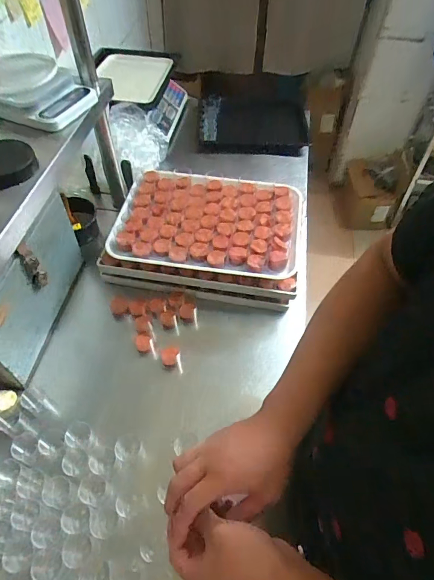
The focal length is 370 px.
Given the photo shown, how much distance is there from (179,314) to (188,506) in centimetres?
50.4

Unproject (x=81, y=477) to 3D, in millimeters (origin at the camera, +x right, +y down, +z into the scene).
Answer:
(-233, 324, 626)

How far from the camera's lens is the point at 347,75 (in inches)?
77.67

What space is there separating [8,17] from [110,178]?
0.408 m

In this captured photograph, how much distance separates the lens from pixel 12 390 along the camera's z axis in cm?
72.2

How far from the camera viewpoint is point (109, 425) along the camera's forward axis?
889 millimetres

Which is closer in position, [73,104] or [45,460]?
[45,460]

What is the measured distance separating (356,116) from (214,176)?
4.275ft

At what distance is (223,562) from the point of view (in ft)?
1.106

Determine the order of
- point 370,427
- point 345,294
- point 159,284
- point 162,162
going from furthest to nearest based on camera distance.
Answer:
1. point 162,162
2. point 159,284
3. point 345,294
4. point 370,427

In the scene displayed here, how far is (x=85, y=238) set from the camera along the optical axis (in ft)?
3.135

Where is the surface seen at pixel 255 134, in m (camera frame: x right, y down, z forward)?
(0.147, -0.595, 1.484)

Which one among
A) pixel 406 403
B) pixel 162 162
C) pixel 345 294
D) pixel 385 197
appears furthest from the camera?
pixel 385 197

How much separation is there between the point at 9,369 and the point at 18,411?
84mm

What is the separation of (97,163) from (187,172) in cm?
26.8

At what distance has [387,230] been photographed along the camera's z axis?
6.571 feet

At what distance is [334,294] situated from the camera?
0.446 meters

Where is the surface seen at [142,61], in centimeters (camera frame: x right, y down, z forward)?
(-26.8, -81.5, 140.3)

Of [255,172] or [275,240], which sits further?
[255,172]

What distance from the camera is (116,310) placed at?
0.859 m

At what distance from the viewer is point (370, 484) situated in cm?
31.0

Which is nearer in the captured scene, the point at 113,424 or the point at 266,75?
the point at 113,424

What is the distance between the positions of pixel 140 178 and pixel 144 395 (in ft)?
1.744
